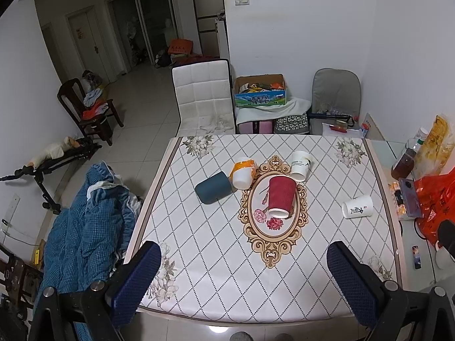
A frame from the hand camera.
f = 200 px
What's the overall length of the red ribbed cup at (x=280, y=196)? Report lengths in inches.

5.3 inches

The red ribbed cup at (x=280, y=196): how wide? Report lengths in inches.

3.3 inches

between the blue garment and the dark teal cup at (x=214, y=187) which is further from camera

The blue garment

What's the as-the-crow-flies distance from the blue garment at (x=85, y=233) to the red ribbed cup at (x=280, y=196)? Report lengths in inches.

41.2 inches

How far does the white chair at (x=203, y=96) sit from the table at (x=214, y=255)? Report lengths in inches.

45.9 inches

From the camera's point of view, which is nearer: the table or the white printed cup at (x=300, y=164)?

The table

